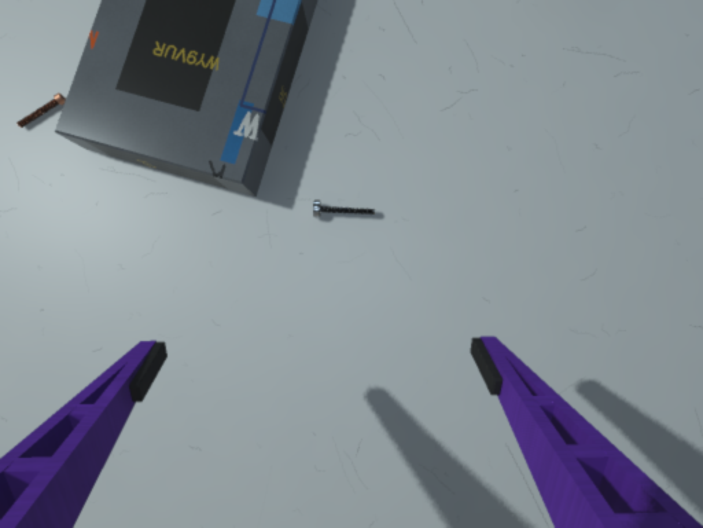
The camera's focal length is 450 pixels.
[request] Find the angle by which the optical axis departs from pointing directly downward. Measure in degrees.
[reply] 6°
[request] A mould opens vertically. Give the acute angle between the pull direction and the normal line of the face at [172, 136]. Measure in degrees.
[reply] 0°
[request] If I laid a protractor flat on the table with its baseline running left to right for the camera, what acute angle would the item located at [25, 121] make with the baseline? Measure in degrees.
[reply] 33°
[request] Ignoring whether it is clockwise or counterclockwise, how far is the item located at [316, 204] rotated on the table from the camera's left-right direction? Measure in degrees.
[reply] 3°
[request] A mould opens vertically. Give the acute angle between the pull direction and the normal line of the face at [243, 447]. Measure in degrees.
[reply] 0°
